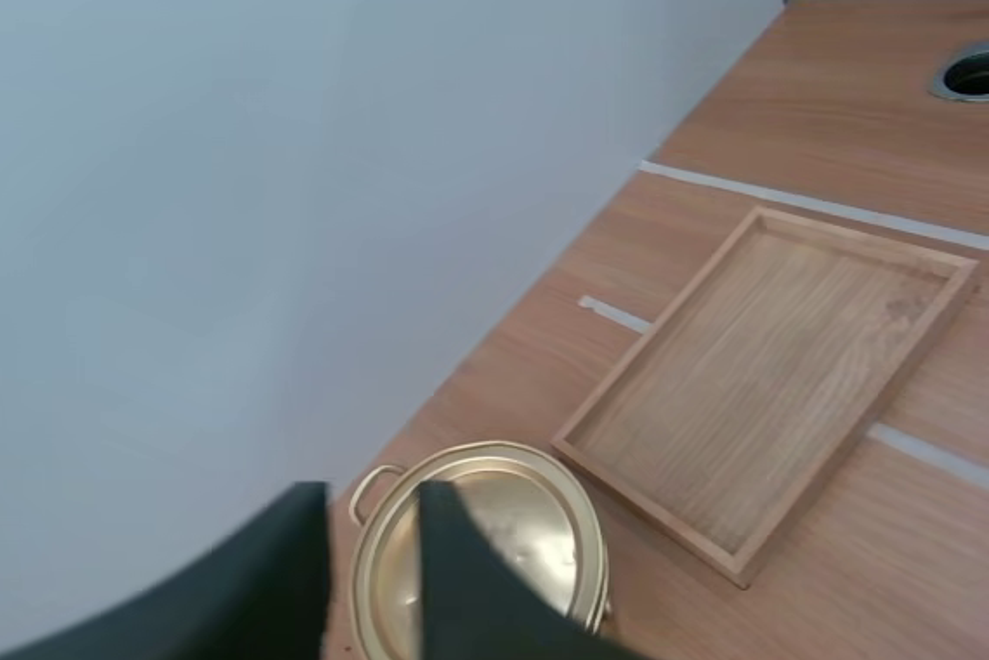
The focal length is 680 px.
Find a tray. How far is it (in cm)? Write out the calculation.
Position in the image: (764, 376)
Endpoints: (682, 290), (864, 432)
Size in the image = √((864 - 682)² + (432 - 290)²) = 231 px
True size ≈ 16.5 cm
Depth = focal length × true size / size in the image = 680 × 16.5 / 231 = 48.6 cm
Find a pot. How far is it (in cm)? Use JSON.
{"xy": [531, 523], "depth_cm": 41.5}
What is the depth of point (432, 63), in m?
0.491
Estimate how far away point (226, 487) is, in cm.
52.5
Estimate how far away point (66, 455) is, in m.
0.439
